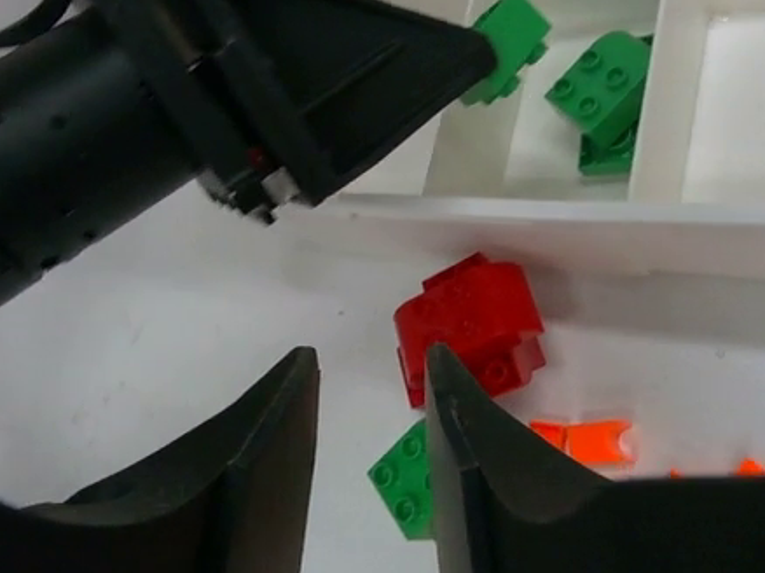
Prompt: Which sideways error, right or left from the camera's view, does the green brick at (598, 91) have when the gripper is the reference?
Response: Right.

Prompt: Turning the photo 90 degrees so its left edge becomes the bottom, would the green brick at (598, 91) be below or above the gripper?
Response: Above.

